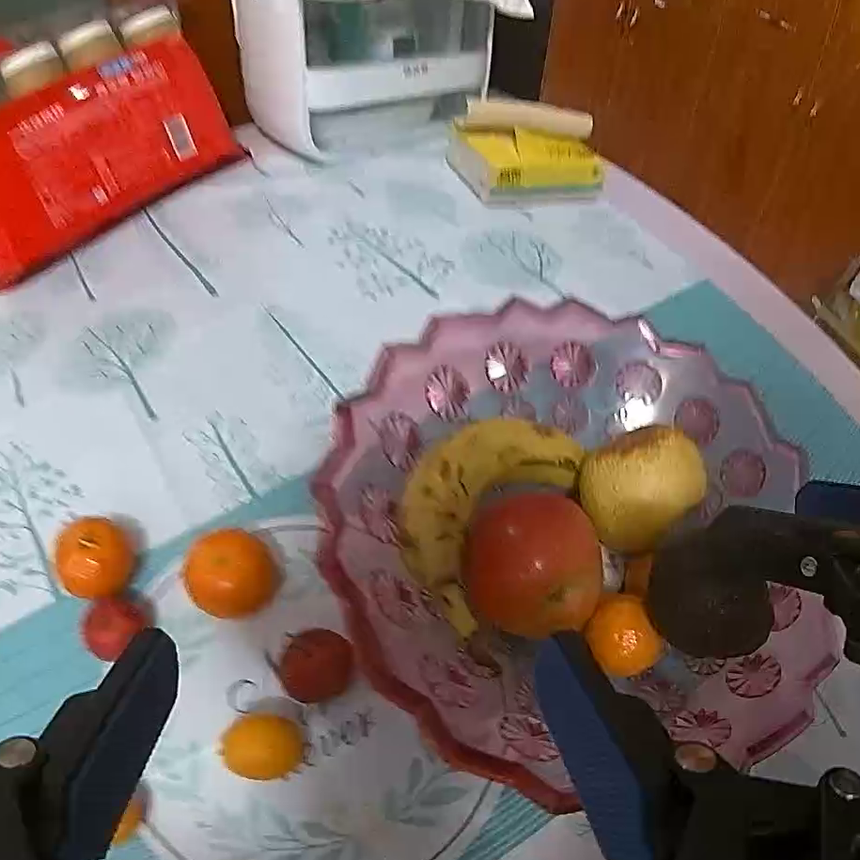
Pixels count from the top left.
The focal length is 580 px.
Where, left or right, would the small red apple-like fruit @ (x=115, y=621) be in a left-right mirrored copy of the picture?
Right
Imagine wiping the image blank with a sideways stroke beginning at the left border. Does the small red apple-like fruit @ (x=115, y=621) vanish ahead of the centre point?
Yes
